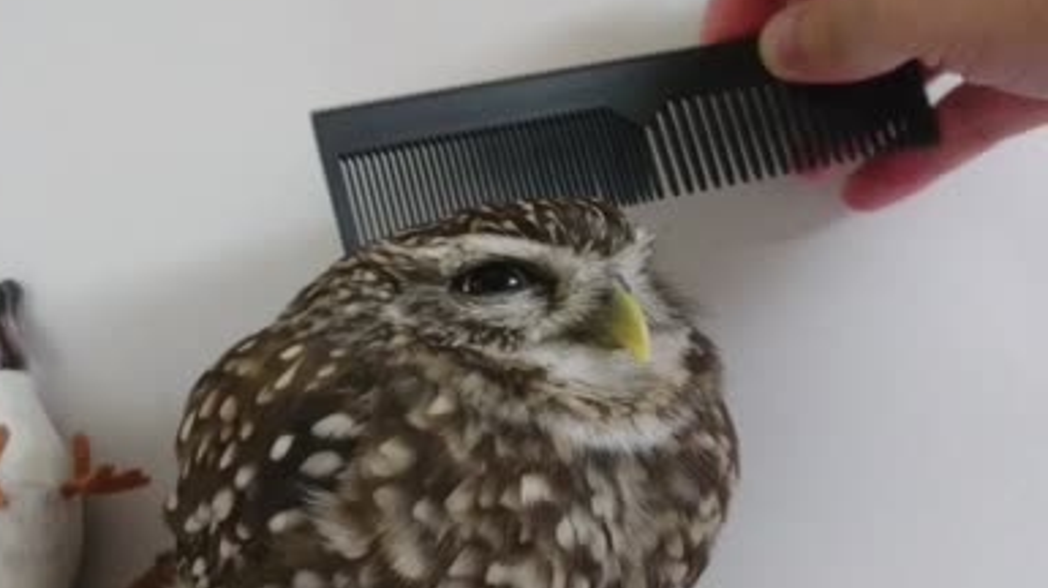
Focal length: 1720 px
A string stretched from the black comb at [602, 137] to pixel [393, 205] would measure 45 mm.
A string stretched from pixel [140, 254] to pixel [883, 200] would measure 166 mm.
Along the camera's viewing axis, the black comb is 348 mm out.
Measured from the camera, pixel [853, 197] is 361 mm away.
